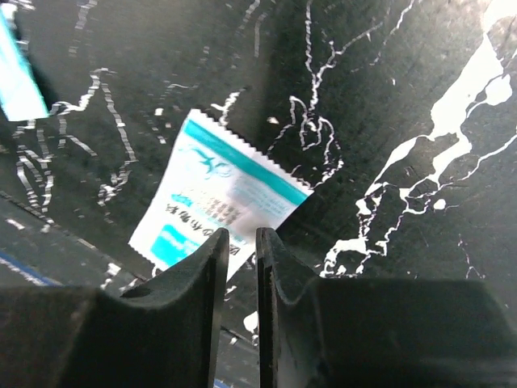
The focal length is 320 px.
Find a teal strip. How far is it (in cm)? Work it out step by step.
Position in the image: (192, 128)
Edge pixels: (186, 125), (302, 201)
Span in pixels = √((302 − 186)² + (201 − 125)²) = 139 px
Physical span ≈ 6.0 cm
Distance from the camera = focal length × physical span / span in pixels = 320 × 6.0 / 139 = 13.8 cm
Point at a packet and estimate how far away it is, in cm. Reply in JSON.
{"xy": [220, 183], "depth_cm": 14.6}
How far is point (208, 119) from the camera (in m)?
0.131
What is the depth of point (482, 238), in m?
0.124
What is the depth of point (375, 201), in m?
0.129
